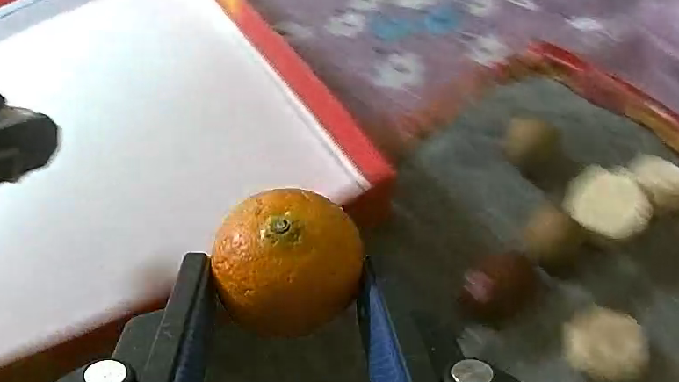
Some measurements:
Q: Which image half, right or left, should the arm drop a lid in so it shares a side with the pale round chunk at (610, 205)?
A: right
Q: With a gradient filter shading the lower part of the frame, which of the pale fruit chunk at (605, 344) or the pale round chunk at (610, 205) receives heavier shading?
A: the pale fruit chunk
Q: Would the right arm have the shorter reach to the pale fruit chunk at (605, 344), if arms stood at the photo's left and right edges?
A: yes
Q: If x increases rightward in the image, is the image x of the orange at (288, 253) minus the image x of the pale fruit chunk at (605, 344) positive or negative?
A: negative
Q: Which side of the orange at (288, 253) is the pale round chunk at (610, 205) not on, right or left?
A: left
